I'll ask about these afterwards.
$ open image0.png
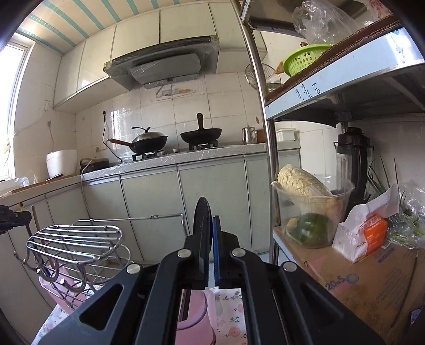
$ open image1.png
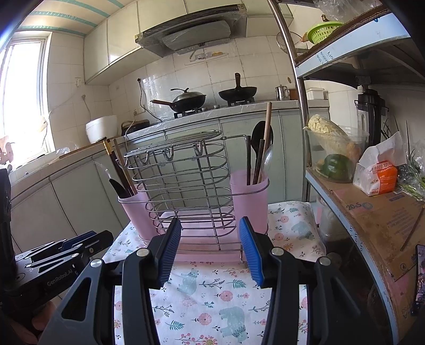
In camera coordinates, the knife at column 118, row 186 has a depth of 27.5 centimetres.
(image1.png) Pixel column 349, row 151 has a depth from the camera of 36.7 centimetres.
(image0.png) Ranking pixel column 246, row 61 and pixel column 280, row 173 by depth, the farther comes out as pixel column 246, row 61.
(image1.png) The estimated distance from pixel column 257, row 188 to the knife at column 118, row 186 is 24.6 centimetres.
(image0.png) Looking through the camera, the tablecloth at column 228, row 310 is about 23.9 centimetres away.
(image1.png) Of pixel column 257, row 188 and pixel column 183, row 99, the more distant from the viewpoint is pixel column 183, row 99.
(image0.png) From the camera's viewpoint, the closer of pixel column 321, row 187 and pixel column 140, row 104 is pixel column 321, row 187.
